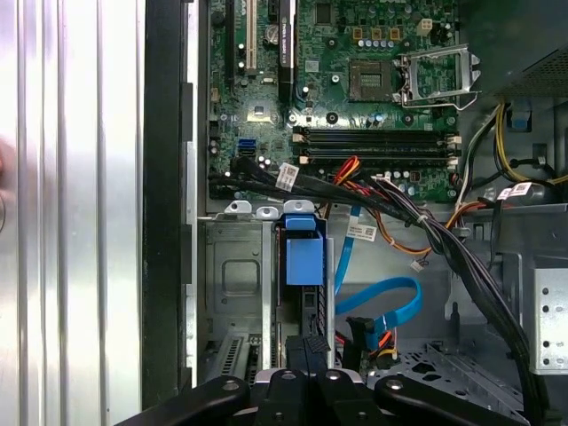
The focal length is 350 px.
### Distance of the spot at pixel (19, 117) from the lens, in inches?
Approximately 14.0 inches

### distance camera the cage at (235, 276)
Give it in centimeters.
Approximately 35.3 centimeters

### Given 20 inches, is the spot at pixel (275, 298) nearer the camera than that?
Yes

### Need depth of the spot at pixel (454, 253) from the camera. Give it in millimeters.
Approximately 267 millimeters

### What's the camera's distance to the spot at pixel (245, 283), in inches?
Approximately 13.9 inches

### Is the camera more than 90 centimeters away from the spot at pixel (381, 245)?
No

